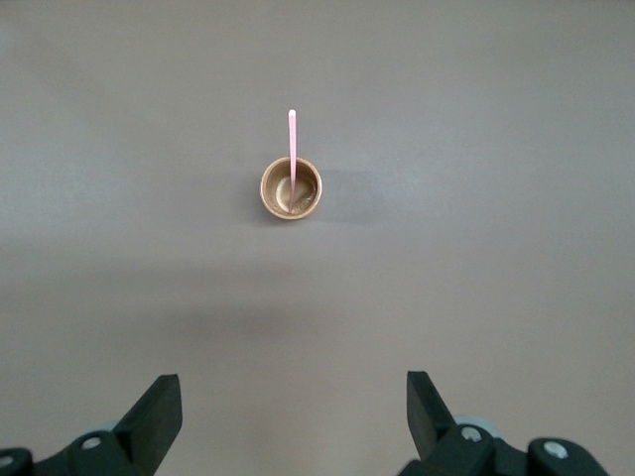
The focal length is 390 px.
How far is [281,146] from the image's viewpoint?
0.619m

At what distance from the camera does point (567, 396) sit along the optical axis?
0.643 metres

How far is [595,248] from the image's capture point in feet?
2.052

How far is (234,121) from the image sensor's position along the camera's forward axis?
617 millimetres

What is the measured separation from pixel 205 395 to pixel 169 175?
37.4 cm

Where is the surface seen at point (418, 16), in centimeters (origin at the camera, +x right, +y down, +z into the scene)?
(15.5, -35.3, 60.2)

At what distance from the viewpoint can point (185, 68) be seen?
2.005ft

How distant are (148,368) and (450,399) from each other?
1.686 ft

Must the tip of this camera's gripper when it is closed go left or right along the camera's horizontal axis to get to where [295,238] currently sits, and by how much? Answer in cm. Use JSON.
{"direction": "left", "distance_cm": 3.0}

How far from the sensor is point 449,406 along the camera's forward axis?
644mm

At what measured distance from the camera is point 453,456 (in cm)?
9.6

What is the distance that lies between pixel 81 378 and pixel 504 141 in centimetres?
80.7

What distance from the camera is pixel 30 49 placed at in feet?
2.000

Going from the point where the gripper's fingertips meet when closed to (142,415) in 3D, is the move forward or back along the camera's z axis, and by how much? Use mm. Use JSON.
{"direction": "back", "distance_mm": 45}

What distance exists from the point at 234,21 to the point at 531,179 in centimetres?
54.0

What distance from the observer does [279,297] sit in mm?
636

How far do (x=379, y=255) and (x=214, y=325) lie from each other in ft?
0.977

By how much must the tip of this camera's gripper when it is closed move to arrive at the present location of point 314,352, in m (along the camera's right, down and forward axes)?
(0.001, 0.129, 0.478)

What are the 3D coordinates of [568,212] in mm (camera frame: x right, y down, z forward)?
(405, -44, 622)

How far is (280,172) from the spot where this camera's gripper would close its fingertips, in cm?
41.4

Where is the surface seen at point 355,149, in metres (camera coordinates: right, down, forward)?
(0.057, -0.146, 0.619)

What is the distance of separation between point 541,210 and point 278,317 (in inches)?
18.33
